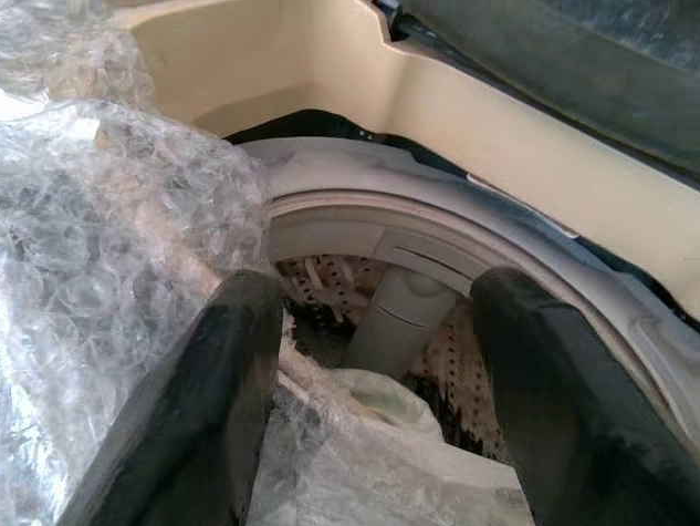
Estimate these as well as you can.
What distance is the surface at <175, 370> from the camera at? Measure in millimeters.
63 mm
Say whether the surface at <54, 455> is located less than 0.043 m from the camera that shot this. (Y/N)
N
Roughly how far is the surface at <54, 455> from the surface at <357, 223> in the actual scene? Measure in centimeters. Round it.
37 cm
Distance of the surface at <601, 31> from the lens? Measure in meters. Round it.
0.31 m
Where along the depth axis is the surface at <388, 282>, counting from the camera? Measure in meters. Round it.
0.46 m
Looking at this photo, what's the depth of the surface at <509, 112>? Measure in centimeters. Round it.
36 cm
